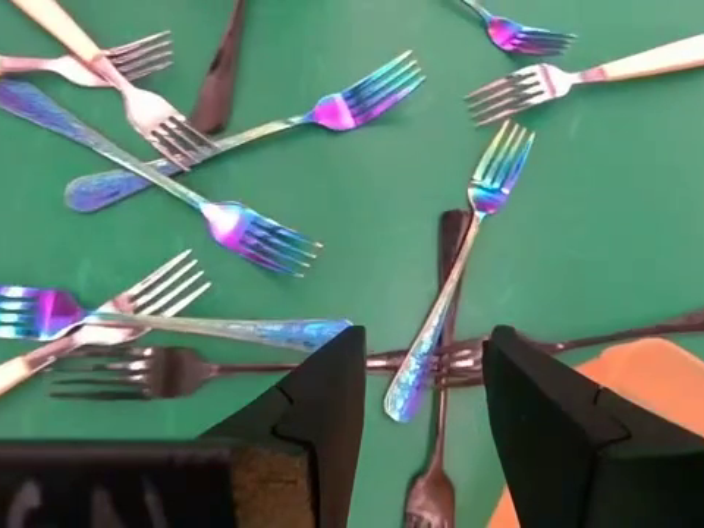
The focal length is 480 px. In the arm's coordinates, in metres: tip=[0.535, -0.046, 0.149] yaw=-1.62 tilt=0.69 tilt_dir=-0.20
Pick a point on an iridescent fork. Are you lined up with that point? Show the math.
Iridescent fork: pixel (455, 264)
Spot straight below the gripper: (367, 391)
Error right in the image: about 0.049 m
Error up in the image: about 0.069 m
Image right, in the arm's axes = (cos(yaw), sin(yaw)) = (cos(-1.62), sin(-1.62)) = (-0.049, -0.999)
Image up, in the arm's axes = (-sin(yaw), cos(yaw)) = (0.999, -0.049)
Move = error right * image right + error up * image up = 0.049 * (-0.049, -0.999) + 0.069 * (0.999, -0.049) = (0.067, -0.052) m
New position = tip + move = (0.535, -0.046) + (0.067, -0.052) = (0.602, -0.098) m
Distance to move = sqrt(0.067^2 + (-0.052)^2) = 0.085 m
Lined up (within 0.02 m)? 0.085 >= 0.02, so no
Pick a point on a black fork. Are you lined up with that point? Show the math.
Black fork: pixel (440, 439)
Spot straight below the gripper: (367, 391)
Error right in the image: about 0.038 m
Error up in the image: about -0.023 m
Image right, in the arm's axes = (cos(yaw), sin(yaw)) = (cos(-1.62), sin(-1.62)) = (-0.049, -0.999)
Image up, in the arm's axes = (-sin(yaw), cos(yaw)) = (0.999, -0.049)
Move = error right * image right + error up * image up = 0.038 * (-0.049, -0.999) + (-0.023) * (0.999, -0.049) = (-0.025, -0.037) m
New position = tip + move = (0.535, -0.046) + (-0.025, -0.037) = (0.510, -0.083) m
Distance to move = sqrt((-0.025)^2 + (-0.037)^2) = 0.045 m
Lined up (within 0.02 m)? 0.045 >= 0.02, so no
